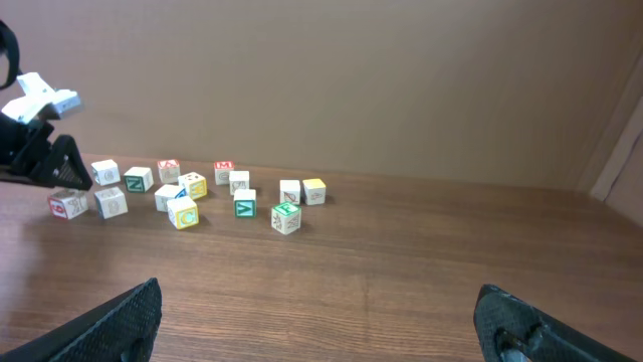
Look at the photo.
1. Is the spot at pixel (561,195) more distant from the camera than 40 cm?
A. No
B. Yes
B.
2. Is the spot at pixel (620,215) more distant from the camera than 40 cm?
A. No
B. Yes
B.
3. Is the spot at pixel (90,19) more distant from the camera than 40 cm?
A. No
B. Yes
B.
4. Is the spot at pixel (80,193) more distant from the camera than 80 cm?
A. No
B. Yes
A.
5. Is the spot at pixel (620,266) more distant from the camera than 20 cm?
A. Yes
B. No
A.
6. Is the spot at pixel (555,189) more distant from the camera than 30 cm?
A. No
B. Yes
B.
